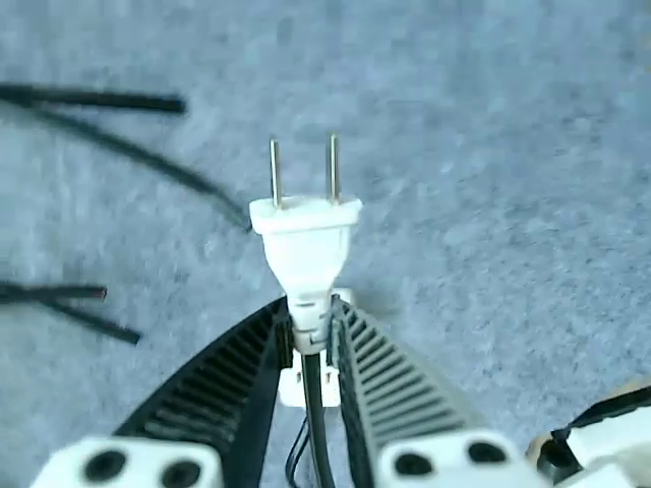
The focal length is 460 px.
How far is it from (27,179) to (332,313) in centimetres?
12.7

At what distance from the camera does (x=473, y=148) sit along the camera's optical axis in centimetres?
16.5

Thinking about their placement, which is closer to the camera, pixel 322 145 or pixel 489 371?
pixel 322 145

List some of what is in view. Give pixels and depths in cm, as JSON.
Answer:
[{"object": "white two-prong plug", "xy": [306, 229], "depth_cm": 10.7}]

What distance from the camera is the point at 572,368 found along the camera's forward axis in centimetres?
21.2

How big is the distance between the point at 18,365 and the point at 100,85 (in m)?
0.135

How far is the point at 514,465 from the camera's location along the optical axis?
0.238 ft

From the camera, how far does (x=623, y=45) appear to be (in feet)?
0.490

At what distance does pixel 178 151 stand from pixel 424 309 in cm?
11.7

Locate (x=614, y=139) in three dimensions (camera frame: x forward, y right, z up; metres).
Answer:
(0.164, 0.103, 0.037)

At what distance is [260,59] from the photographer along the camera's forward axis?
15.1 centimetres

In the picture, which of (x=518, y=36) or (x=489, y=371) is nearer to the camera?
(x=518, y=36)

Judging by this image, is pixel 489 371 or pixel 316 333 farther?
pixel 489 371

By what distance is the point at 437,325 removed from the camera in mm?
199

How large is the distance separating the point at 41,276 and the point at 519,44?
0.647ft

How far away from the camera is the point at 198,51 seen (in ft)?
0.491

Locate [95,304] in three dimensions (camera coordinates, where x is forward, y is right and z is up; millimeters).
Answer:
(193, -96, -25)

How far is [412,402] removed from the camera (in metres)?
0.090
